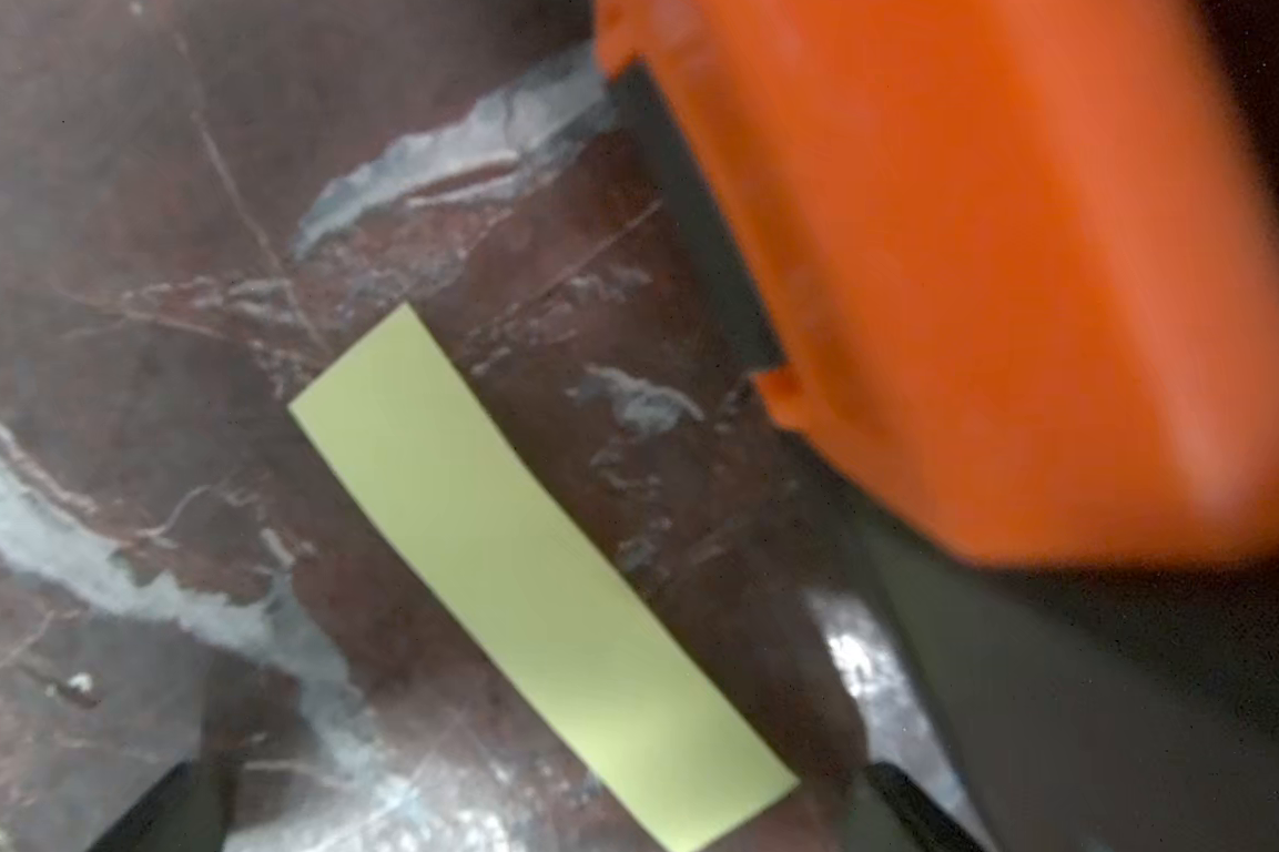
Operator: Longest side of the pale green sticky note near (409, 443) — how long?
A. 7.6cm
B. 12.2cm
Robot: A
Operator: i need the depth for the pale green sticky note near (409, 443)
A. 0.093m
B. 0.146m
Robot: A
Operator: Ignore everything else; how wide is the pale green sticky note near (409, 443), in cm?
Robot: 1.9cm
